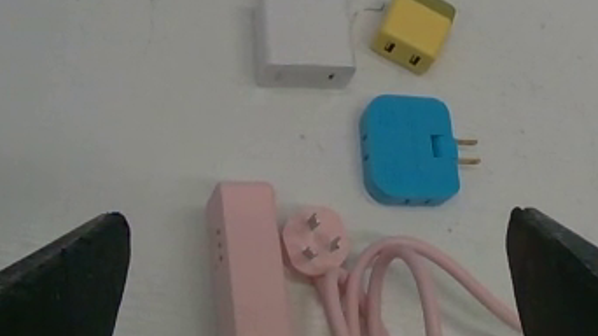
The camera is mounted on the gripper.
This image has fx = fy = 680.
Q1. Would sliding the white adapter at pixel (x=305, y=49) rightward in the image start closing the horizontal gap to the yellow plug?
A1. Yes.

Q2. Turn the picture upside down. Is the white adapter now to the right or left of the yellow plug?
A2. Right.

